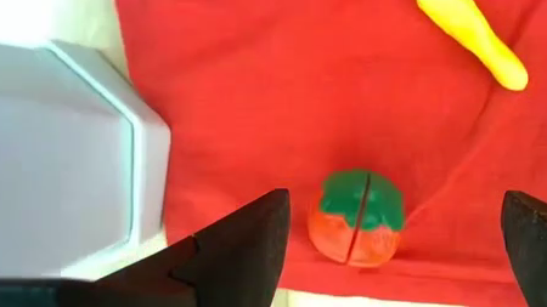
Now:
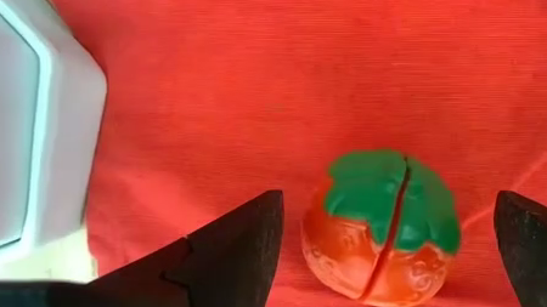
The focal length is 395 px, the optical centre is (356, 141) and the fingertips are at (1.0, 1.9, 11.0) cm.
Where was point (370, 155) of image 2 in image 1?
[345, 174]
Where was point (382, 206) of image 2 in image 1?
[353, 205]
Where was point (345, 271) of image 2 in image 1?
[334, 245]
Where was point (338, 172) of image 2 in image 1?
[327, 186]
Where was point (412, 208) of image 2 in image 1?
[371, 205]
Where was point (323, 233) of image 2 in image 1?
[320, 224]
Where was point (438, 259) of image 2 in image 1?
[389, 234]
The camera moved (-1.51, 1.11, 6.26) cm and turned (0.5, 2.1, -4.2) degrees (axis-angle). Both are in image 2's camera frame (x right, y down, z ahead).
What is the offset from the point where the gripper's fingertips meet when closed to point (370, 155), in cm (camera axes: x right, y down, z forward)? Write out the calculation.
Same point in image 1: (345, 174)
Lens distortion: small
Corrected for the turn = (345, 174) rotated by (-0.5, -2.1, 4.2) degrees = (328, 176)
Disparity in x = 328 - 370 = -42 px
Pixels from centre = 328 - 356 = -28 px
Depth = (focal length · move right - pixels from centre · move ahead) / disparity = (395 · (-1.51) - (-28) · 6.26) / (-42) = (-596.45 - (-175.28)) / (-42) = -421.17 / (-42) = 10.0 cm
Right of the camera = (x - centre x) · depth / focal length = (370 - 356) · 10.0 / 395 = 0.4 cm
Down from the camera = (y - centre y) · depth / focal length = (155 - 141) · 10.0 / 395 = 0.4 cm
Offset = (right, down, depth) - fingertips = (0.4, 0.4, 10.0) - (1.0, 1.9, 11.0) = (-0.6, -1.5, -1.0) cm
Is that point where the fingertips would close? maybe
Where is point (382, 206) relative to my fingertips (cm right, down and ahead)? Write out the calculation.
Same point in image 1: (353, 205)
Lens distortion: small
Corrected for the turn = (353, 205) rotated by (-0.5, -2.1, 4.2) degrees = (334, 208)
Disparity in x = 334 - 382 = -48 px
Pixels from centre = 334 - 356 = -22 px
Depth = (focal length · move right - pixels from centre · move ahead) / disparity = (395 · (-1.51) - (-22) · 6.26) / (-48) = (-596.45 - (-137.72)) / (-48) = -458.73 / (-48) = 9.6 cm
Right of the camera = (x - centre x) · depth / focal length = (382 - 356) · 9.6 / 395 = 0.6 cm
Down from the camera = (y - centre y) · depth / focal length = (206 - 141) · 9.6 / 395 = 1.6 cm
Offset = (right, down, depth) - fingertips = (0.6, 1.6, 9.6) - (1.0, 1.9, 11.0) = (-0.4, -0.3, -1.4) cm
Is that point where the fingertips would close? yes
